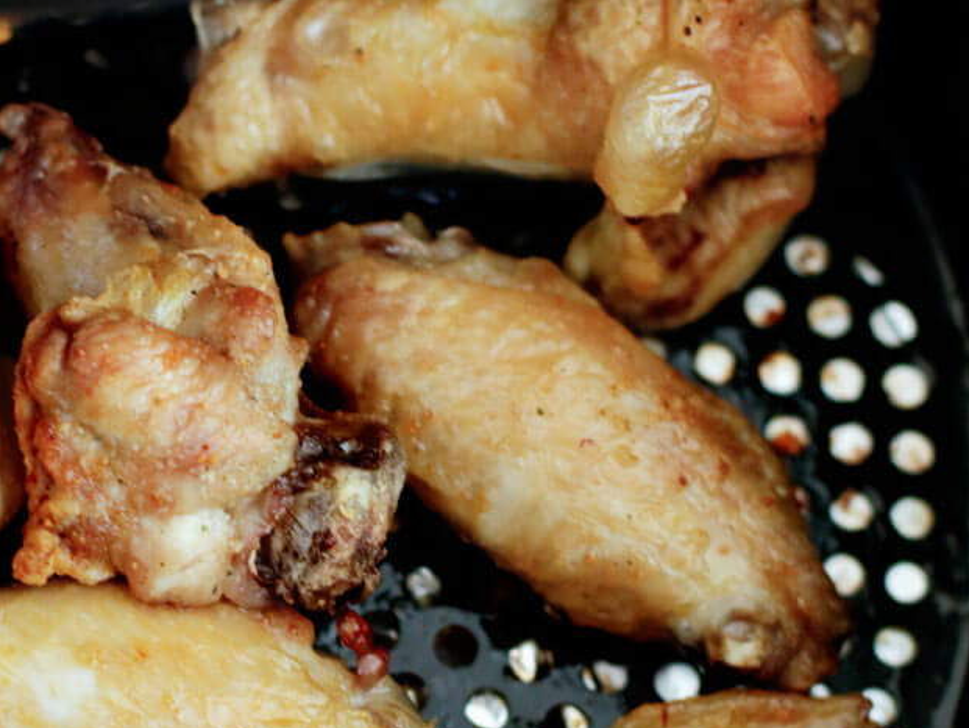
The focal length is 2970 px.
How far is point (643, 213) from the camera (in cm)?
37.9
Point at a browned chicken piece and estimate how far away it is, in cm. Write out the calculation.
Position in the image: (545, 53)
Opposite edges: (191, 100), (874, 11)
Span in pixels = √((874 − 191)² + (100 − 11)²) = 689 px
Physical span ≈ 8.9 cm
Distance from the camera = focal length × physical span ÷ span in pixels = 2970 × 8.9 ÷ 689 = 38.4 cm
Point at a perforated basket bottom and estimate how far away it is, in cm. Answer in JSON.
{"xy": [453, 602], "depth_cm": 38.6}
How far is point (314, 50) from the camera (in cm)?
38.5
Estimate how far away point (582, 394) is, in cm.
37.2
